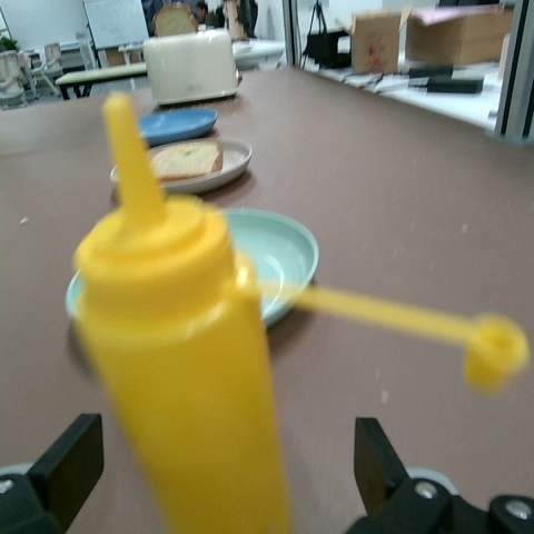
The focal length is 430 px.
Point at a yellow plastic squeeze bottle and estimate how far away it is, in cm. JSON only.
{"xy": [170, 327], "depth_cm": 9.3}
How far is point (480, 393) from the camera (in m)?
0.24
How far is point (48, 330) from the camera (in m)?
0.33
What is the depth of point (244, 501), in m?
0.13
